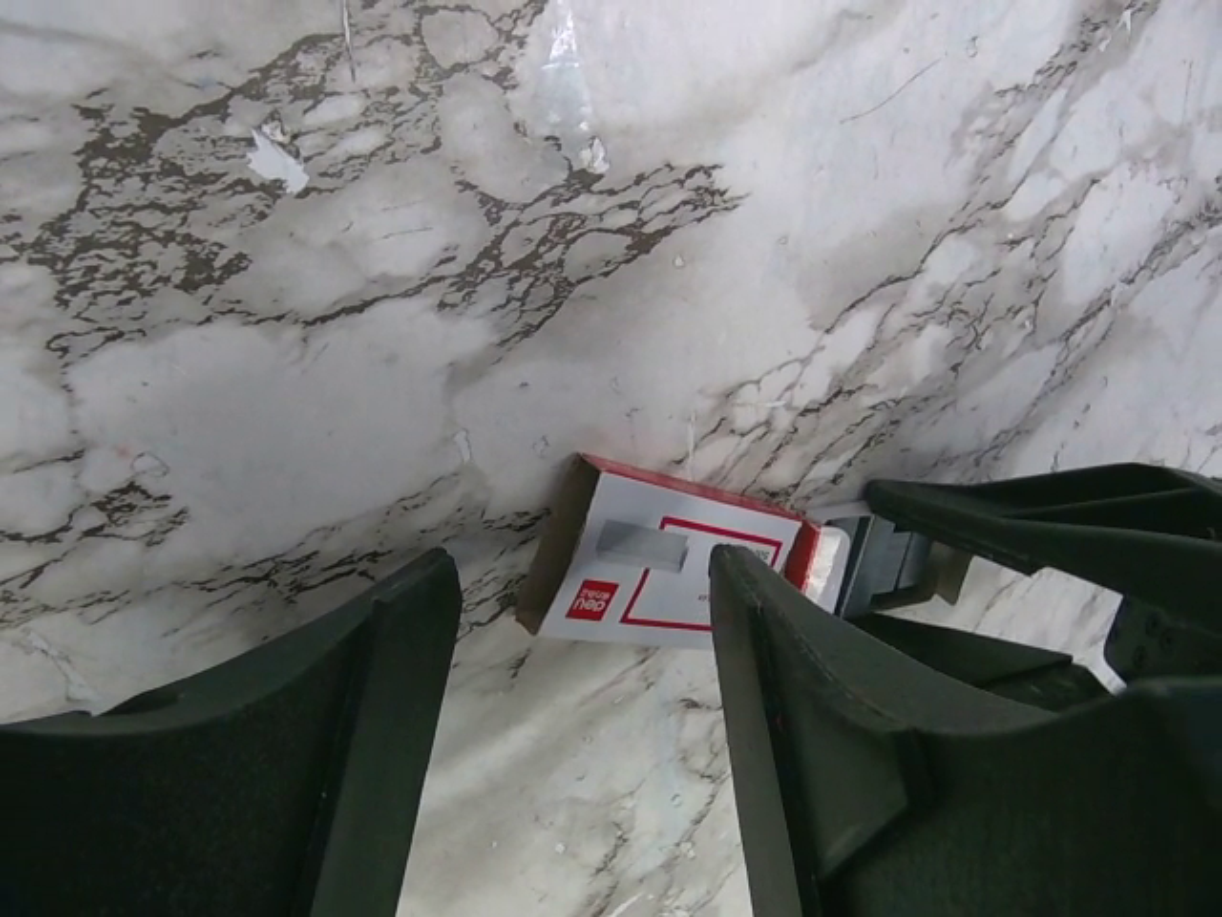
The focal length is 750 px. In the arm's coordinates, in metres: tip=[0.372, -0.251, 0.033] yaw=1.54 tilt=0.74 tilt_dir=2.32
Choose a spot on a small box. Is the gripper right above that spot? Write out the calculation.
Small box: pixel (617, 574)
Where the gripper would land: (566, 550)
Offset right in the picture ≈ 0.011 m
Offset up in the picture ≈ -0.009 m
Picture right, in the arm's axes = (cos(yaw), sin(yaw)) = (cos(1.54), sin(1.54)) = (0.031, 1.000)
Picture up, in the arm's axes = (-sin(yaw), cos(yaw)) = (-1.000, 0.031)
Move = offset right × picture right + offset up × picture up = 0.011 × (0.031, 1.000) + (-0.009) × (-1.000, 0.031) = (0.009, 0.011) m
Target = tip + move = (0.372, -0.251) + (0.009, 0.011) = (0.381, -0.240) m
Distance to move = √(0.009² + 0.011²) = 0.014 m
Lined up (within 0.02 m)? 0.014 < 0.02, so yes
